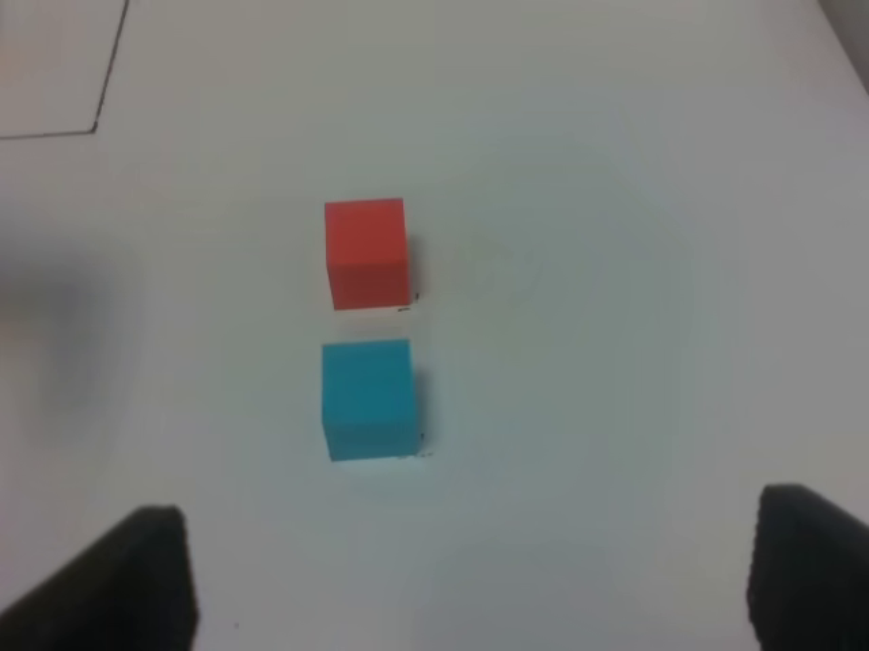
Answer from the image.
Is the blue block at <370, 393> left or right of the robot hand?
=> Left.
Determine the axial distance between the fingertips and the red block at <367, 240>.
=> 11.5 in.
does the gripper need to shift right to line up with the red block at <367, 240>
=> No.
